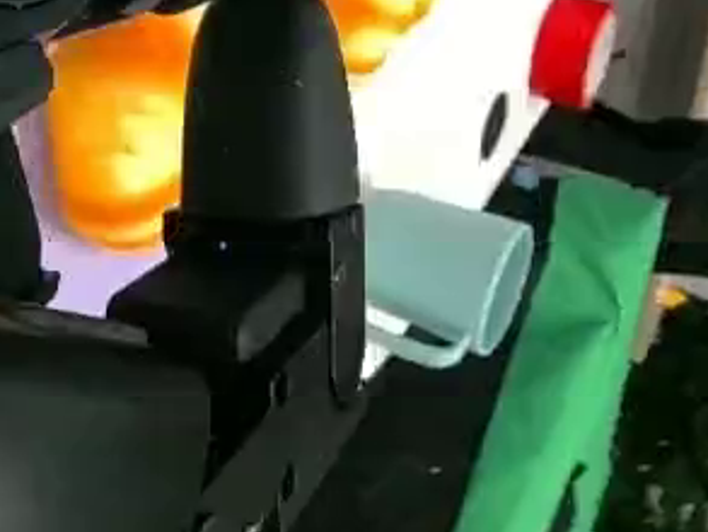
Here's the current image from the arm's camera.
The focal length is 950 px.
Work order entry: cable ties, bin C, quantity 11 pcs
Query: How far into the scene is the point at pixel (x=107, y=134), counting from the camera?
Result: Approximately 0.285 meters
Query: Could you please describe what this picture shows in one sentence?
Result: A black robot gripper is seen close up, with a pale blue mug, a long green item and some bright orange-yellow things around it.
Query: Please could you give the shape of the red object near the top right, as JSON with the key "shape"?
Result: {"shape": "cylindrical"}
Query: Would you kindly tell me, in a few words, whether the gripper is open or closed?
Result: It appears open.
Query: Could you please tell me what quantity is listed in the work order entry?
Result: The listed quantity is 11 pcs.
